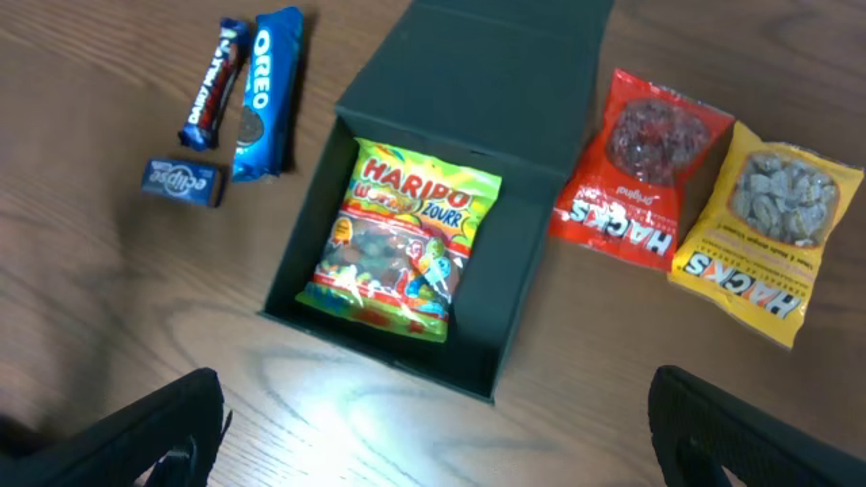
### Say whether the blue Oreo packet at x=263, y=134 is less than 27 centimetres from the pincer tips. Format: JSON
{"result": false}

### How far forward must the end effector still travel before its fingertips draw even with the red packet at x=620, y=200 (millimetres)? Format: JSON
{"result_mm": 293}

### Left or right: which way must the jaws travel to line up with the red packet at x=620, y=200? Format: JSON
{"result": "right"}

